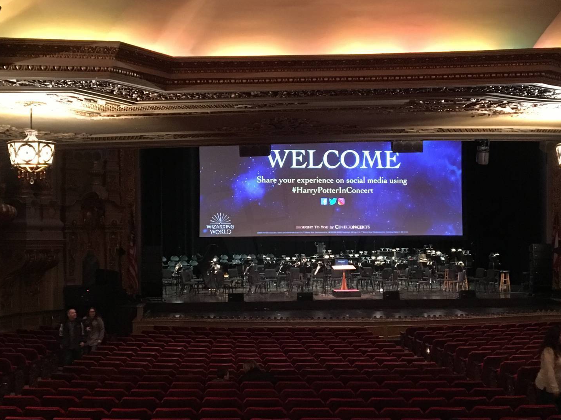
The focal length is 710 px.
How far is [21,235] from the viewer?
1781cm

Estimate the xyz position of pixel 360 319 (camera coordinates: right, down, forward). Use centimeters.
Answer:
(191, 261, 1669)

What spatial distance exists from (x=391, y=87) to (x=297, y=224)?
48.6ft

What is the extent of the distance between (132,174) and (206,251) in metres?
4.81

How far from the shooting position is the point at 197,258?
24.4m

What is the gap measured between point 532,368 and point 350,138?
5.23 metres

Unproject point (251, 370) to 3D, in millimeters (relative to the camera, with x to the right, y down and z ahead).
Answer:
(-334, 1849, 8115)

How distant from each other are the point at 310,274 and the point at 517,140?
407 inches

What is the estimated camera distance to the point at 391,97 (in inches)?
324

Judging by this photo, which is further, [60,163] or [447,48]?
[60,163]

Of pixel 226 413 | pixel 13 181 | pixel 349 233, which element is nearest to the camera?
pixel 226 413

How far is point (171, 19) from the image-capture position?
7.19 metres

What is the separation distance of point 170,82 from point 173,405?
3.42 metres

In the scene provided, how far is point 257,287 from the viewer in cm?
2058

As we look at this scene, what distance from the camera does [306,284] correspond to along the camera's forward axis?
21642 mm

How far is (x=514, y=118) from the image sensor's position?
10520mm

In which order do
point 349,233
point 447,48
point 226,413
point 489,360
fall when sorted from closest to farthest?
point 226,413 → point 447,48 → point 489,360 → point 349,233

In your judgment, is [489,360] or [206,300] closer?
[489,360]

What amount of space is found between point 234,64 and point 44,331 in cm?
916

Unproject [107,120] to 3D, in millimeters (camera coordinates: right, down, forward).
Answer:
(-2429, -1247, 10111)

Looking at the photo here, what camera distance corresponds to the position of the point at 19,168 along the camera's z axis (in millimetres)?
9115

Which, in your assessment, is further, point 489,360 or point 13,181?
point 13,181

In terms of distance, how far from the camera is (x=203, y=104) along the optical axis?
8.66 m
